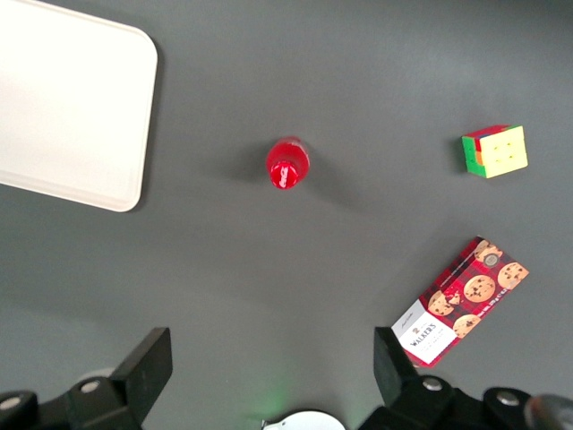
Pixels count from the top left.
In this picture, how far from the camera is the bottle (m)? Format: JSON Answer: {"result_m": 0.350}
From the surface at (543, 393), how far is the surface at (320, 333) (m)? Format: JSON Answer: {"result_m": 0.447}
